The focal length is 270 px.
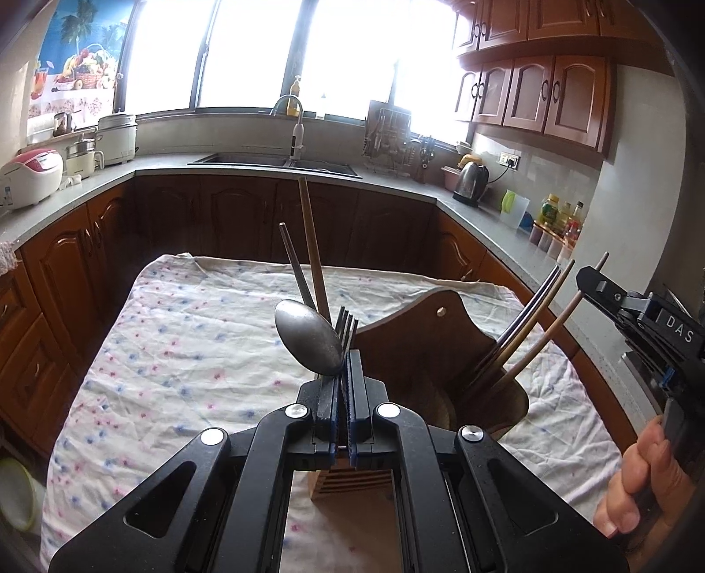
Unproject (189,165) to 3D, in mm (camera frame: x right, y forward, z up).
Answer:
(-678, 1003, 561)

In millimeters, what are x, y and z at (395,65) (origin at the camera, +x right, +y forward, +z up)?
(377, 1335, 1502)

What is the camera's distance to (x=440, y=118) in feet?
5.112

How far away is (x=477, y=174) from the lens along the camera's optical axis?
3.716 feet

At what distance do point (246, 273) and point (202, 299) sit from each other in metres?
0.092

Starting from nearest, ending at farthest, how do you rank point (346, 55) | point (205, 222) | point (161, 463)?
1. point (161, 463)
2. point (205, 222)
3. point (346, 55)

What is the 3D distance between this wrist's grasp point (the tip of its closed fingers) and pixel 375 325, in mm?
41

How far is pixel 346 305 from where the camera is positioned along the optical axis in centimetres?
43.2

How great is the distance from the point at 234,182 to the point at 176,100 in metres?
1.139

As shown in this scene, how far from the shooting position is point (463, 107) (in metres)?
1.281

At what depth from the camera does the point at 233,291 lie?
1.347 ft

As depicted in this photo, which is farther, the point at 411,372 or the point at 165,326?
the point at 165,326

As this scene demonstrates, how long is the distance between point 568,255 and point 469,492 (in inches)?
42.25

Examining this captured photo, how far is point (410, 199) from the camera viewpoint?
3.753ft

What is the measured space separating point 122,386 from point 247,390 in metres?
0.156

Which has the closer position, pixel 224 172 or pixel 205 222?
pixel 224 172

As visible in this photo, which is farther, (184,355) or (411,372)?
(184,355)

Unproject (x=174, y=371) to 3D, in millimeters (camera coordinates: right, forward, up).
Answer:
(-192, 265, -96)

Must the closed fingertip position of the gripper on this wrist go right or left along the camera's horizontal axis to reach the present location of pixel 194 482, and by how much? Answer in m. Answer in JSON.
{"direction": "left", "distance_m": 0.034}

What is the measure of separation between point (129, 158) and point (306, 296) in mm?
1673

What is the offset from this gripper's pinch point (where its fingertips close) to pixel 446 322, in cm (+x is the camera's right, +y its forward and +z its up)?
(6.9, 3.6, 1.3)

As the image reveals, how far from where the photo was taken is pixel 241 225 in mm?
1148

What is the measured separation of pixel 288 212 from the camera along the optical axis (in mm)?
1139

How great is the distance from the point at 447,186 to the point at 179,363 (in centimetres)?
164.1

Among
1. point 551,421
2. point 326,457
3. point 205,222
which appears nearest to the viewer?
point 326,457

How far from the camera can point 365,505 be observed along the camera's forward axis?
0.188 metres

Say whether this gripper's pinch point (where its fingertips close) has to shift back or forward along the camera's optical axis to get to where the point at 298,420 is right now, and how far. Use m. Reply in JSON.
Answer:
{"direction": "back", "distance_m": 0.056}
